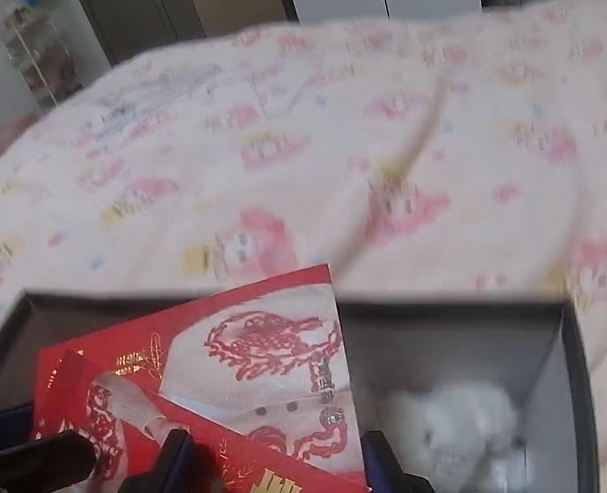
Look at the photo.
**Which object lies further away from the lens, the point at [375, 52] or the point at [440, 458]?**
The point at [375, 52]

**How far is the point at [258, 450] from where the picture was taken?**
0.104 meters

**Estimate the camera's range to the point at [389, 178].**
0.370 meters

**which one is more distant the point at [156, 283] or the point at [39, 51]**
The point at [39, 51]

